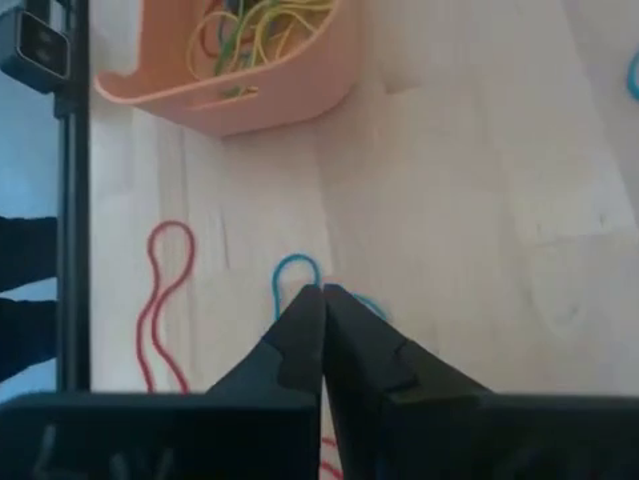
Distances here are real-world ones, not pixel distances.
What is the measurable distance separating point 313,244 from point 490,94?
0.407ft

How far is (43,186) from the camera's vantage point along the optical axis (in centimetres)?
137.2

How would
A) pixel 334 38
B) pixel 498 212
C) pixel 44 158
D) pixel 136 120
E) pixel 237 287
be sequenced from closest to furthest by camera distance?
pixel 334 38 → pixel 498 212 → pixel 237 287 → pixel 136 120 → pixel 44 158

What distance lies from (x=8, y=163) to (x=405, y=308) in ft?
5.792

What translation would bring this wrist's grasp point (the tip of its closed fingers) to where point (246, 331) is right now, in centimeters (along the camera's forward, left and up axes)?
(14.5, 4.3, -3.6)

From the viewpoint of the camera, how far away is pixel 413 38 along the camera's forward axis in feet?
0.843

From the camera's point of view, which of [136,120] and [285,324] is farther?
[136,120]

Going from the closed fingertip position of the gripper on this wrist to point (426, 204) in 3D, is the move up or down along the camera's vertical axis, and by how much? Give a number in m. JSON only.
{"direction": "up", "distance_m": 0.037}

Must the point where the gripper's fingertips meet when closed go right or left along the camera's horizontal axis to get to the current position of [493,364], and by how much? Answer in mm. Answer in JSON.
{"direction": "right", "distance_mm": 82}

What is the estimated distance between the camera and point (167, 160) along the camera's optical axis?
0.981ft

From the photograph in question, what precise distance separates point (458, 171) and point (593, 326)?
94 millimetres

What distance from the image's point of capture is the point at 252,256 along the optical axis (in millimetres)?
263

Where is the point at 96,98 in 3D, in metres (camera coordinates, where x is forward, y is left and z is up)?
(0.338, 0.183, 0.117)

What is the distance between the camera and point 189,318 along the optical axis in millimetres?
269

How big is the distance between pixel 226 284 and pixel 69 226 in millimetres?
146

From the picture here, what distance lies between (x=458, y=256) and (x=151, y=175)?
21.3cm

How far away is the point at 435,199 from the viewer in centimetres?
23.5

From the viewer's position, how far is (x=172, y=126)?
0.304 meters

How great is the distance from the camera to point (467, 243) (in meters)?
0.226

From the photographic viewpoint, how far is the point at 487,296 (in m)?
0.219

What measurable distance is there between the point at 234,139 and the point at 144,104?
0.075 metres

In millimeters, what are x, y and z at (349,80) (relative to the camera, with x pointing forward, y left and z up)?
(247, -17, 90)

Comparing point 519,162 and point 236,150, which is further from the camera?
point 236,150

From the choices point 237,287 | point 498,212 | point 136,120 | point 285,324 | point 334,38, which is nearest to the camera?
point 285,324

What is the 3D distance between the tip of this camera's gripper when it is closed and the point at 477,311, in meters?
0.134

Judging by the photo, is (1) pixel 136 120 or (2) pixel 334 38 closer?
(2) pixel 334 38

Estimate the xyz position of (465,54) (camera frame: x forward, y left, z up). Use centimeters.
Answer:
(24.6, -8.0, 10.3)
